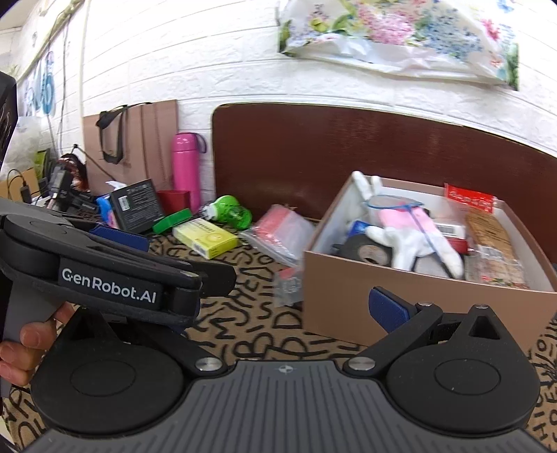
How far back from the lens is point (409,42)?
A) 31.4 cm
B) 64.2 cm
A
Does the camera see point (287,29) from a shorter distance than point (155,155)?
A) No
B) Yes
B
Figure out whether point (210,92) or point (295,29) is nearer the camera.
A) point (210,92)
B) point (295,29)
B
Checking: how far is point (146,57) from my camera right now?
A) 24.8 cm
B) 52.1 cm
B
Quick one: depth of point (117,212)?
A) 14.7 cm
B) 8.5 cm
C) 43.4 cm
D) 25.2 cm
C
